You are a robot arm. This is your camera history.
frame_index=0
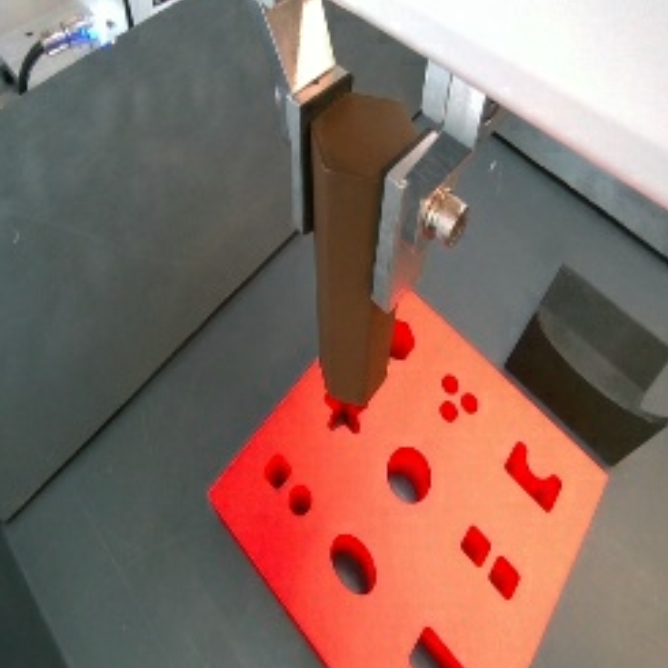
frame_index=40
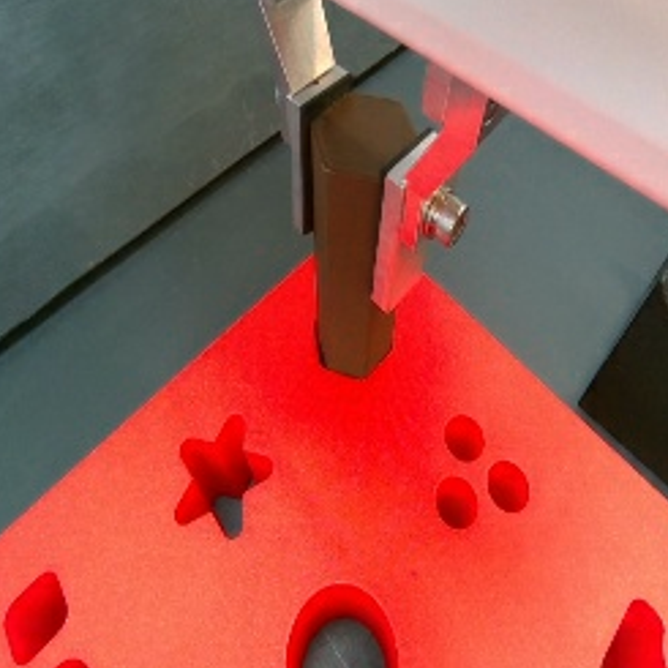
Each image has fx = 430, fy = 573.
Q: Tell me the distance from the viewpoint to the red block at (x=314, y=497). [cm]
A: Close to 15.8 cm.
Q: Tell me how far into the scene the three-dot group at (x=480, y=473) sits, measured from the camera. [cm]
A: Maybe 16.0 cm.
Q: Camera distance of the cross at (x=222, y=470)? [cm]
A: Looks like 18.1 cm.
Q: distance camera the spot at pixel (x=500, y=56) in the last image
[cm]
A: The spot at pixel (x=500, y=56) in the last image sits about 6.6 cm away.
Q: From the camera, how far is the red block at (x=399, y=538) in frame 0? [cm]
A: I'd say 32.1 cm.
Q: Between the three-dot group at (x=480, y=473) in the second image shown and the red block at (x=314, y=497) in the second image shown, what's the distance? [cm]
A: roughly 6.3 cm
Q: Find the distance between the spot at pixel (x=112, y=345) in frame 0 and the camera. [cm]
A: Somewhere near 38.7 cm.
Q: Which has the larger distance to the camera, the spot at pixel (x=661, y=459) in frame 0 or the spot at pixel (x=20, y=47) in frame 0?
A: That's the spot at pixel (x=20, y=47) in frame 0.
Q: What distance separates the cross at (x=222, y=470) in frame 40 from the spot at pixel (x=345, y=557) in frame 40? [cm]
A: approx 6.3 cm
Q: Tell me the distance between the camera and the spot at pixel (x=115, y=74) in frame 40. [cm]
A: I'd say 27.0 cm.
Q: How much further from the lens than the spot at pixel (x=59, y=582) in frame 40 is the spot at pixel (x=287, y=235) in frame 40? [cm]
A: That's about 13.8 cm.
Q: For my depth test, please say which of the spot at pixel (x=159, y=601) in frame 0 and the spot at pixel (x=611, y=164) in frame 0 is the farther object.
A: The spot at pixel (x=159, y=601) in frame 0 is further away.
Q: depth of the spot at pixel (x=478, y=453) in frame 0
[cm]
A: Maybe 35.1 cm.
